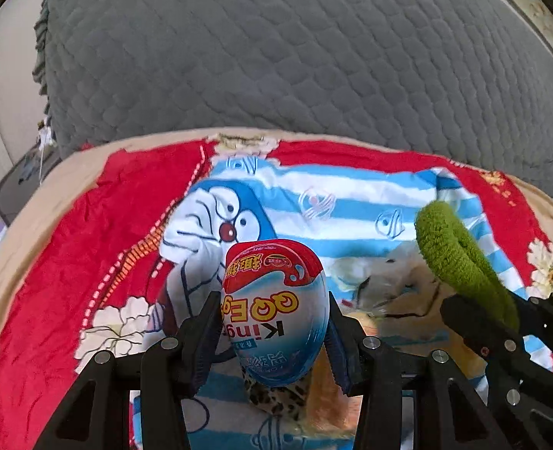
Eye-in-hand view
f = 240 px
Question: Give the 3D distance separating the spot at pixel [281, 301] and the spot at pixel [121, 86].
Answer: 20.2 inches.

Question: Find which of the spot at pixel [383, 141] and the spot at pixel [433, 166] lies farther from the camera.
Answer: The spot at pixel [383, 141].

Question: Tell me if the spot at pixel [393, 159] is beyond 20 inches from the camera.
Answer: No.

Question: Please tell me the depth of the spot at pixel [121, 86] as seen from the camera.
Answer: 13.5 inches.

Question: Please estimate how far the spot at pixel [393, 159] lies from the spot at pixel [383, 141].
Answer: 5.1 inches.

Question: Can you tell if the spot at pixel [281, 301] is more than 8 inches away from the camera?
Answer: No.

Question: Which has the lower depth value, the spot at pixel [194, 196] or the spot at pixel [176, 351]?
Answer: The spot at pixel [176, 351].

